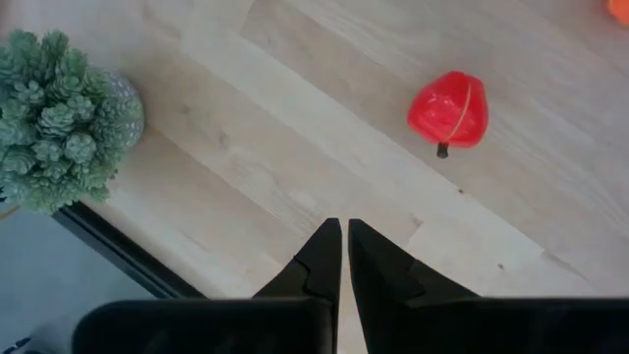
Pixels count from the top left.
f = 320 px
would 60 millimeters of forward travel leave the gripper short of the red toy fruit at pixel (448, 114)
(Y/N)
Y

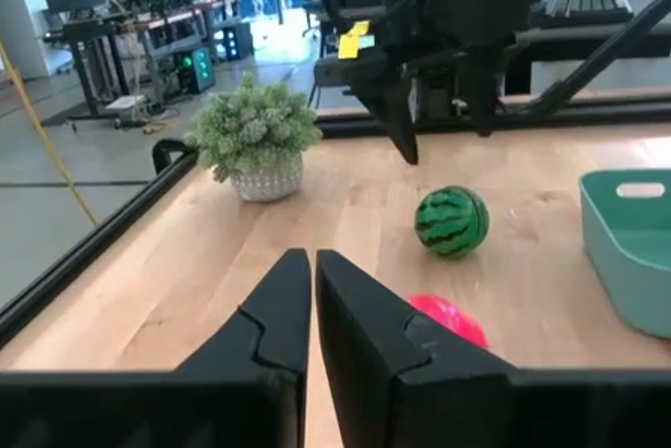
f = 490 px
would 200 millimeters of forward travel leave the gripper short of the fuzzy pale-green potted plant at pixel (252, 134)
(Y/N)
Y

